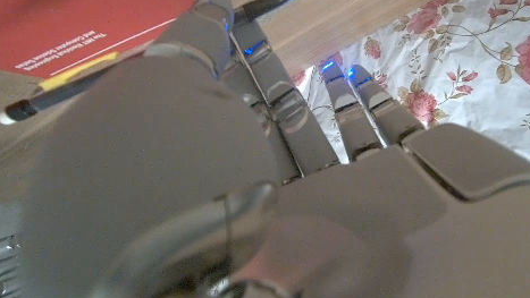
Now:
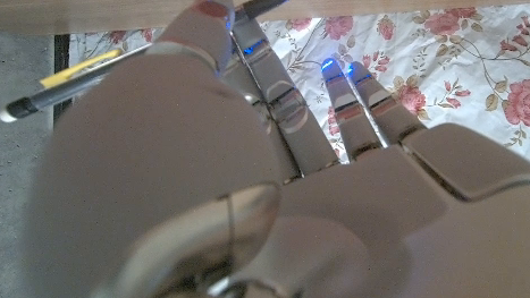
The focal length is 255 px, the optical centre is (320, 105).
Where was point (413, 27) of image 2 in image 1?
[397, 36]
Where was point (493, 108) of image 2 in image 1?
[507, 78]
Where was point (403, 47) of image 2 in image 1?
[395, 58]
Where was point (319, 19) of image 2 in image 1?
[312, 67]
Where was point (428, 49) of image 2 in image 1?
[419, 50]
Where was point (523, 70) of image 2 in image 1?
[524, 27]
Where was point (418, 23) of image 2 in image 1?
[400, 30]
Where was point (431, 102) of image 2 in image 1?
[442, 98]
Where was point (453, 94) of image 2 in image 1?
[461, 81]
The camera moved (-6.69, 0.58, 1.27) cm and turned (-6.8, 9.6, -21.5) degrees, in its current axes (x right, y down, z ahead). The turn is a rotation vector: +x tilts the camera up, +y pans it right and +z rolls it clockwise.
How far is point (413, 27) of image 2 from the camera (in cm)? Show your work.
Same point in image 1: (397, 36)
Lens distortion: small, but non-square pixels can throw off triangulation
Estimated depth ≈ 50.5 cm
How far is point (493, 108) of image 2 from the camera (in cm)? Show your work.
Same point in image 1: (507, 78)
Lens distortion: small
Corrected for the turn = (507, 78) rotated by (6.8, -9.6, 21.5) degrees = (452, 109)
Shift in x = 452 - 493 = -41 px
Pixels from centre = 452 - 320 = 132 px
Depth = (focal length * move right - pixels from centre * move ahead) / shift = (255 * (-6.69) - 132 * 1.27) / (-41) = (-1705.95 - 167.64) / (-41) = -1873.59 / (-41) = 45.7 cm
